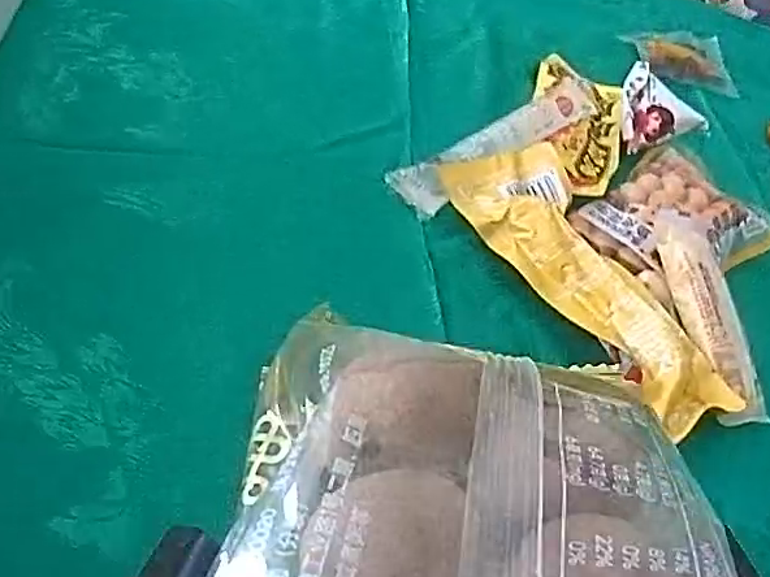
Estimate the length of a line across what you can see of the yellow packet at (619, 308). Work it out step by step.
Actual size ≈ 15.8 cm
Endpoints: (487, 157), (707, 409)
Size in the image = √((707 - 487)² + (409 - 157)²) = 335 px
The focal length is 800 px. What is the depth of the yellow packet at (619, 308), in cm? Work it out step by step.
Distance from the camera = focal length × actual size / size in the image = 800 × 15.8 / 335 = 37.7 cm
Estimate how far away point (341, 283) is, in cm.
33.0
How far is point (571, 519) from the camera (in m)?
0.10
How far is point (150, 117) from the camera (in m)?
0.36
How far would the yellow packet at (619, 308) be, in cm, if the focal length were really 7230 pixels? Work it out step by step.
Distance from the camera = focal length × actual size / size in the image = 7230 × 15.8 / 335 = 341.0 cm
